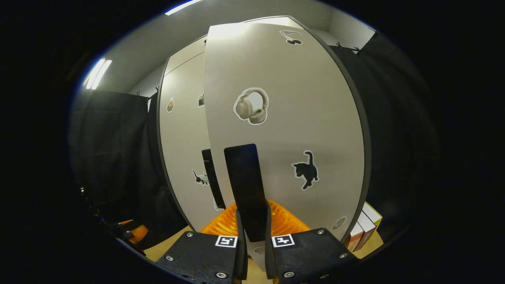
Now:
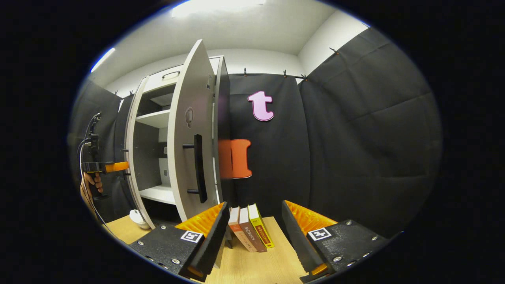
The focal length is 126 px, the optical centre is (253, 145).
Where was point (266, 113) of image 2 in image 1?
hidden
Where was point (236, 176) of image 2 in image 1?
hidden
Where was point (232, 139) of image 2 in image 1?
hidden
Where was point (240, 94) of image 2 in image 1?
hidden
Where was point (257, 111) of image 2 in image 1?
hidden
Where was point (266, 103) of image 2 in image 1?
hidden
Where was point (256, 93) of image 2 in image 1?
hidden
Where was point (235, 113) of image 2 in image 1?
hidden
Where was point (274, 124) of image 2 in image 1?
hidden
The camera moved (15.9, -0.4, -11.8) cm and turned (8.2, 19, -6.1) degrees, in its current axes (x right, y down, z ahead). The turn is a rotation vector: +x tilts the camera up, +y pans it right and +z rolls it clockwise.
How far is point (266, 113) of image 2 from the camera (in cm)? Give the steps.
In image 1: hidden, so can't triangulate
Depth ≈ 95.1 cm
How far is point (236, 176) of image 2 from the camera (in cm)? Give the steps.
In image 1: hidden, so can't triangulate
Depth ≈ 84.8 cm
